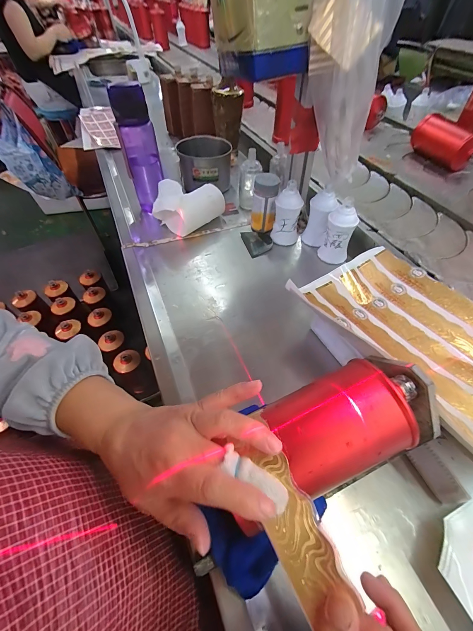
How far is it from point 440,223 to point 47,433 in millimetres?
771

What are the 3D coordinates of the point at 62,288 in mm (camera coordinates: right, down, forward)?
(-694, -100, 1099)

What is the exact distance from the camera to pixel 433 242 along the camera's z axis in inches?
21.88

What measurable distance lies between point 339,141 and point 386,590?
538mm

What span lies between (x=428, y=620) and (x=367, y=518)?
84mm

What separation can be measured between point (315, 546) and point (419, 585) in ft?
0.51

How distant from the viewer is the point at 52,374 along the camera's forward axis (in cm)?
24.3

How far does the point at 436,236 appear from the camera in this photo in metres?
0.57

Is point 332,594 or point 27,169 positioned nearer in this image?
point 332,594

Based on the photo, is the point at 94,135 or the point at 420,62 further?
the point at 420,62

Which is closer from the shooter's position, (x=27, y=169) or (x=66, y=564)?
(x=66, y=564)

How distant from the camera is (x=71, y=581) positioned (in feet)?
0.55

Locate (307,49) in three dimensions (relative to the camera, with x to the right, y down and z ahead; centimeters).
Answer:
(9.9, -36.2, 39.4)

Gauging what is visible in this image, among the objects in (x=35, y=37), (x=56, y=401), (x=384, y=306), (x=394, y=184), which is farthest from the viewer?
(x=35, y=37)

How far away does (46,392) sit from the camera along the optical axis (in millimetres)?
238

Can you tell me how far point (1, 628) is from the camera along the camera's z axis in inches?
4.98

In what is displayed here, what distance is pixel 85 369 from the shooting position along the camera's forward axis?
267 millimetres

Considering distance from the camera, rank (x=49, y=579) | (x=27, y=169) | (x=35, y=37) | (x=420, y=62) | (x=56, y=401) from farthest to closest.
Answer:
(x=35, y=37) > (x=420, y=62) > (x=27, y=169) > (x=56, y=401) > (x=49, y=579)

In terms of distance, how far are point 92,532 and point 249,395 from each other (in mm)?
161

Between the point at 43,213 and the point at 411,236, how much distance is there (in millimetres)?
2230

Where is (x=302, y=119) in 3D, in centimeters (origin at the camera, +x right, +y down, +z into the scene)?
(12.0, -34.7, 50.4)

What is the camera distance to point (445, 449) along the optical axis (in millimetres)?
270

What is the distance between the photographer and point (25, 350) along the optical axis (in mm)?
263
